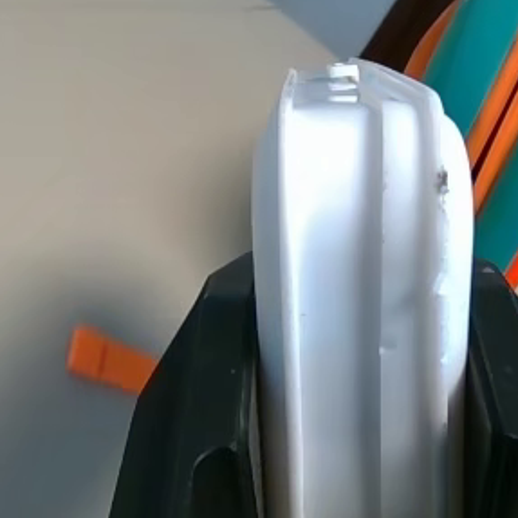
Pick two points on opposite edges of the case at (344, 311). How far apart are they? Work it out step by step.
Actual size ≈ 2.7 cm
Endpoints: (256, 316), (467, 306)
Size in pixels = √((467 - 256)² + (316 - 306)²) = 211 px
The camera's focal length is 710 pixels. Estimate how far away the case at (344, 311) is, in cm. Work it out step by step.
Depth = focal length × actual size / size in pixels = 710 × 2.7 / 211 = 9.1 cm
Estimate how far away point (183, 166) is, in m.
0.477
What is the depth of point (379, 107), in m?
0.089
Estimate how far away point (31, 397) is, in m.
0.282
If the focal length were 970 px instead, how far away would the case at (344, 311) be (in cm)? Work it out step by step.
Depth = focal length × actual size / size in pixels = 970 × 2.7 / 211 = 12.4 cm
